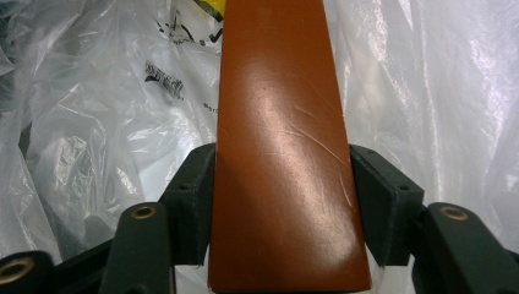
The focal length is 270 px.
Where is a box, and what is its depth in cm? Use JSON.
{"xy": [278, 123], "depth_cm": 10.2}
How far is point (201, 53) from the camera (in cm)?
18.1
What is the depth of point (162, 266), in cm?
5.0
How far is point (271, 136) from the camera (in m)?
0.097
